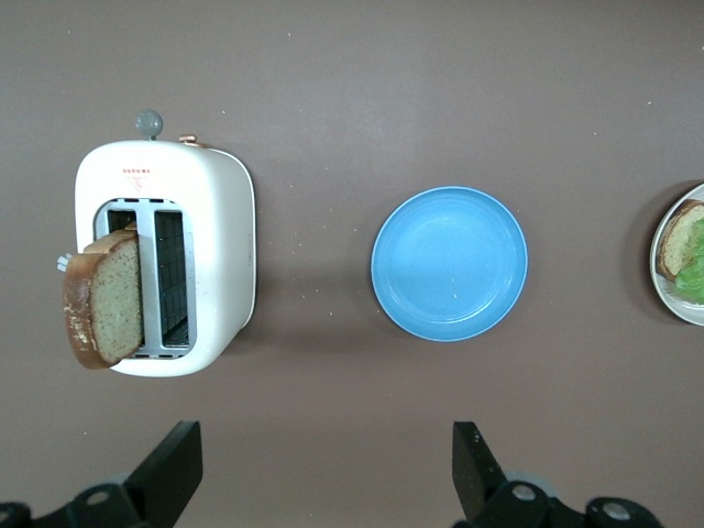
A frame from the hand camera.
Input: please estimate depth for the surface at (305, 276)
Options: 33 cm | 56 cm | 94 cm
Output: 56 cm
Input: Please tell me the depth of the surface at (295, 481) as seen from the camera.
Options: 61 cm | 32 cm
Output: 61 cm
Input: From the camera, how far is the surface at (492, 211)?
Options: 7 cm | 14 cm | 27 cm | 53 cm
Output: 53 cm
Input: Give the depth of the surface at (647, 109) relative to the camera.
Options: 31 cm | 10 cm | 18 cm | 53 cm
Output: 53 cm
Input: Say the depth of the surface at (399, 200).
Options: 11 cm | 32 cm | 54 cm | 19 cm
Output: 54 cm
